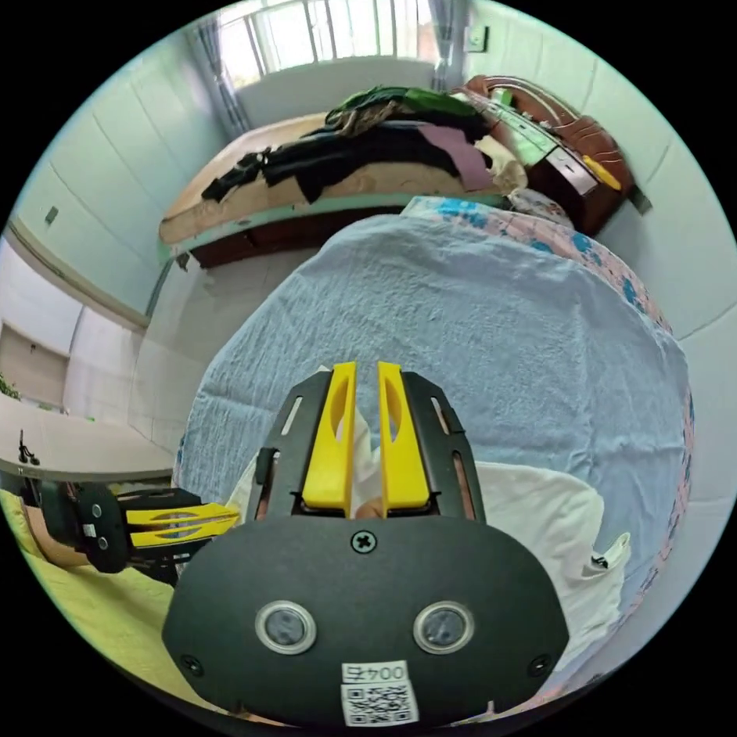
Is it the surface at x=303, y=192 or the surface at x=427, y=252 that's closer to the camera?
Should be the surface at x=427, y=252.
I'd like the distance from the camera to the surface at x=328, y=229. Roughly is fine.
Its depth is about 1180 millimetres.
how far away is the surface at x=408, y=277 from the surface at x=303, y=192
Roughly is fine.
Approximately 1036 millimetres.
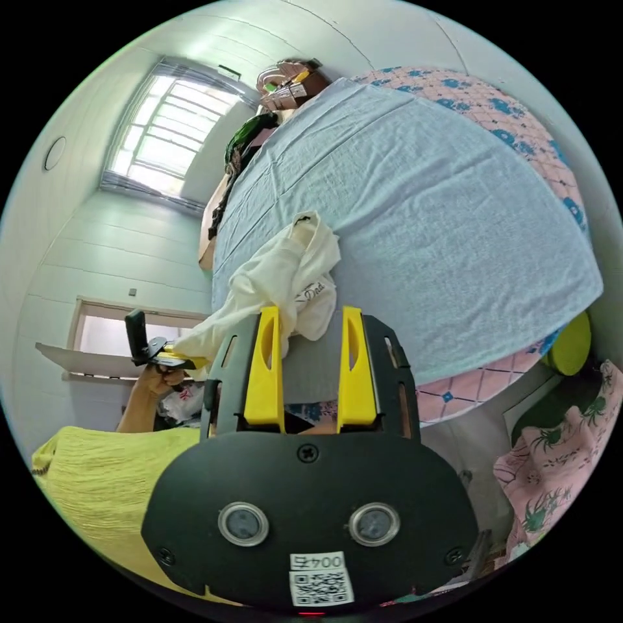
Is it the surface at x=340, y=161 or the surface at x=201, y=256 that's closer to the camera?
Should be the surface at x=340, y=161.
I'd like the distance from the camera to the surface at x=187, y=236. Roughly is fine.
Its depth is about 2958 millimetres.
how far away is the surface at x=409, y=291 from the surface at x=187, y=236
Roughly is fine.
Approximately 4070 millimetres.
